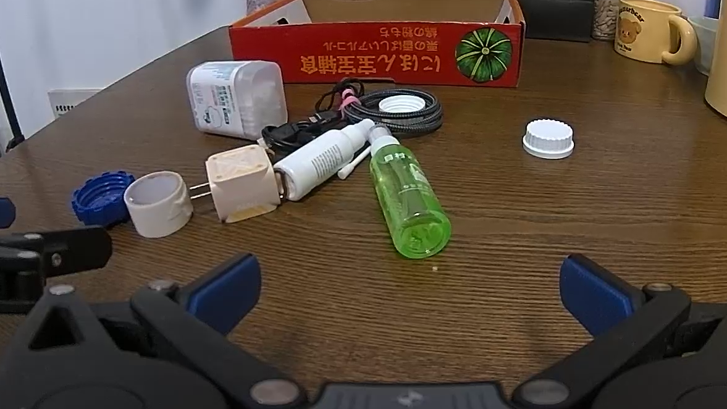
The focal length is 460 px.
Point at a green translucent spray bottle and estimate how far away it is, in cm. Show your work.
Location: (409, 198)
Endpoints: (381, 209), (430, 184)
Size in pixels = √((430 - 381)² + (209 - 184)²) = 55 px
Real size ≈ 3.1 cm
Depth = focal length · real size / size in pixels = 460 · 3.1 / 55 = 25.9 cm
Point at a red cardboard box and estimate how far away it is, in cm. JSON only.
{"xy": [376, 62], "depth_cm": 48.7}
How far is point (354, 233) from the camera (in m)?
0.273
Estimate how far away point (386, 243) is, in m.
0.264
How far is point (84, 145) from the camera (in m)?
0.393
